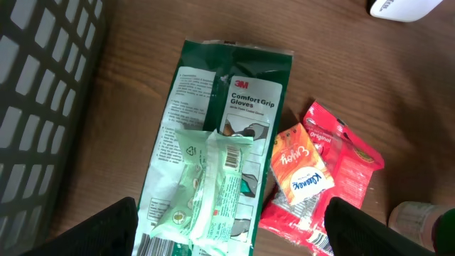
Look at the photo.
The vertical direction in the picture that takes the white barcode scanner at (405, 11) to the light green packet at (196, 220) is down.
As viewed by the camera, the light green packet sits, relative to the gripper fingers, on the left.
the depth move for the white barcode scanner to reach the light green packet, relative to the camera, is closer
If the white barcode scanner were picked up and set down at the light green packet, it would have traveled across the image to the left.
